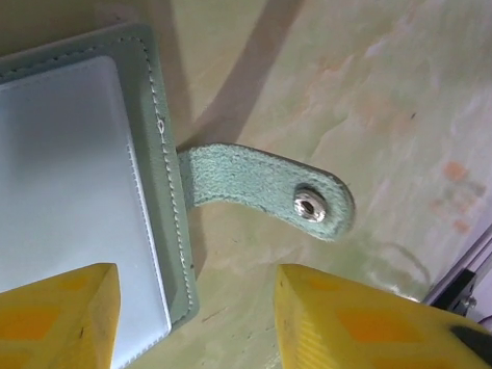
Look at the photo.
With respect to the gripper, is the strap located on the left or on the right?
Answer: right
